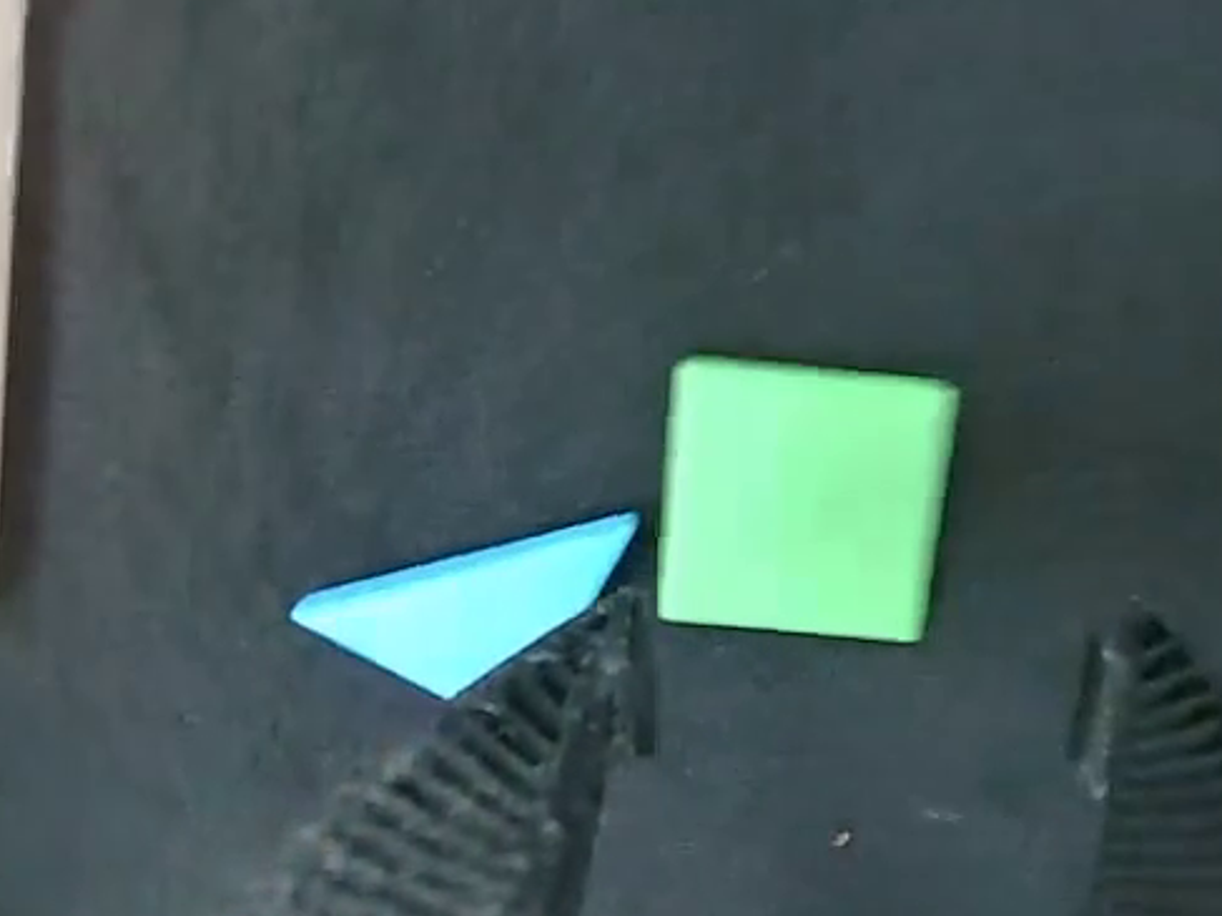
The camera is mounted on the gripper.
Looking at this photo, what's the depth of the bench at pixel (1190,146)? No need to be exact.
0.15 m from the camera.
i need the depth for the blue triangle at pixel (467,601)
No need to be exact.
About 0.15 m.
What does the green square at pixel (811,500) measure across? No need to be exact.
It's about 0.04 m across.
